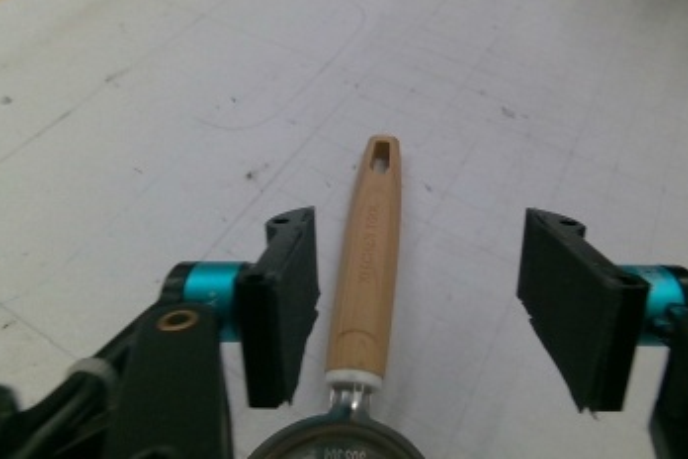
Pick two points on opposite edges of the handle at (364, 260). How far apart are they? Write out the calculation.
Actual size ~ 2.2 cm
Edge pixels: (341, 258), (396, 264)
Size in pixels = sqrt((396 - 341)**2 + (264 - 258)**2) = 55 px
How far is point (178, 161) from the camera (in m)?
0.221
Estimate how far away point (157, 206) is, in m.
0.205
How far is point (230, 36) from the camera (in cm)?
28.0
